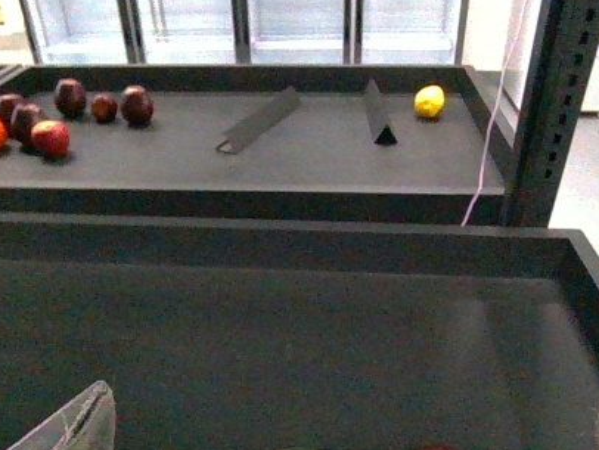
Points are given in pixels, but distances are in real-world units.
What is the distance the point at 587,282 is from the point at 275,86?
3.244 feet

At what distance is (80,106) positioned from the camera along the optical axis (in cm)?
139.8

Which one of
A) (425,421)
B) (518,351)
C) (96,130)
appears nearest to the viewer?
(425,421)

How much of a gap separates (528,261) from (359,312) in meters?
0.25

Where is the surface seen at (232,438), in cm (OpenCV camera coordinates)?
(-6.7, 21.3, 56.8)

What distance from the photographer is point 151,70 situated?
1.51m

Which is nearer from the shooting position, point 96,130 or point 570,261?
point 570,261

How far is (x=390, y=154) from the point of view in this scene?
3.877ft

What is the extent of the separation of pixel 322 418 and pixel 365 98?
1.01m

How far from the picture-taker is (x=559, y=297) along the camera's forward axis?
79.1cm

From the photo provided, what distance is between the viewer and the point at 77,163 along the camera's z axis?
1.16 m

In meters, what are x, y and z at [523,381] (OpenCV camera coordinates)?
(0.255, 0.178, 0.652)

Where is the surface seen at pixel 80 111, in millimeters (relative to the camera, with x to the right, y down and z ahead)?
(-510, -263, 1399)

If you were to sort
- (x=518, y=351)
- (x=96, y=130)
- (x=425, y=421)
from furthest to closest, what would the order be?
(x=96, y=130) > (x=518, y=351) > (x=425, y=421)

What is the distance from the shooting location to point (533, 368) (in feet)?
2.21

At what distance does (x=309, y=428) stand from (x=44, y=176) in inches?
30.67

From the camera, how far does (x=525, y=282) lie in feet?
2.69

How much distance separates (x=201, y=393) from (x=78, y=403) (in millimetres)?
569

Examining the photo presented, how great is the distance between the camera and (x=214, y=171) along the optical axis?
1116mm

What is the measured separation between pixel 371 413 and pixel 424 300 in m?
0.23

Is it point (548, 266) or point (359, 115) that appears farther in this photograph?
point (359, 115)

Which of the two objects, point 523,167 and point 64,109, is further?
point 64,109

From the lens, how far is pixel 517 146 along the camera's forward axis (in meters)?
0.81
